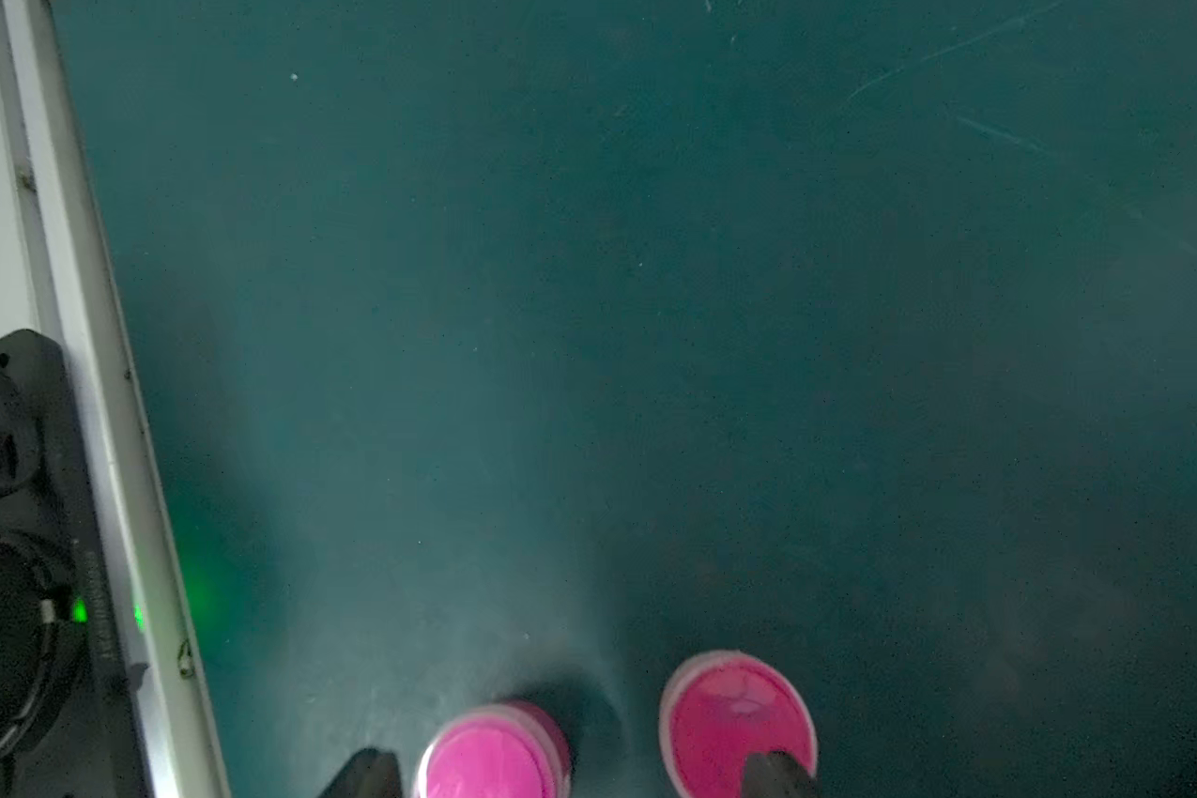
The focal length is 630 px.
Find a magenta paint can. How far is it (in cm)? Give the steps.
Location: (734, 711)
Opposite edges: (668, 776), (793, 686)
Size in pixels = √((793 − 668)² + (776 − 686)²) = 154 px
Physical size ≈ 3.5 cm
Distance from the camera = focal length × physical size / size in pixels = 630 × 3.5 / 154 = 14.3 cm
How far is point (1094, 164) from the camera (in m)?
0.213
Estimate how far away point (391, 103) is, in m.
0.254
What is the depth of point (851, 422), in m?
0.196
